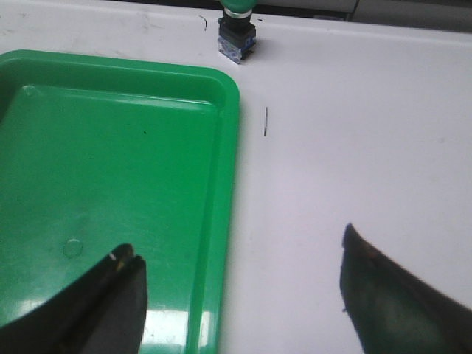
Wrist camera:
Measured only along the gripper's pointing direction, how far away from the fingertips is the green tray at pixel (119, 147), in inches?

about 9.8 inches

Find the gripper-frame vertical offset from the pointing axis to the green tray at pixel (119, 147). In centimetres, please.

down: 3.7 centimetres

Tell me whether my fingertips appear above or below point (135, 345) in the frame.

above

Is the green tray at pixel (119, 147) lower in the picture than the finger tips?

no

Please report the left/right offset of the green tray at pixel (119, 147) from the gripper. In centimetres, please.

left: 11.9 centimetres

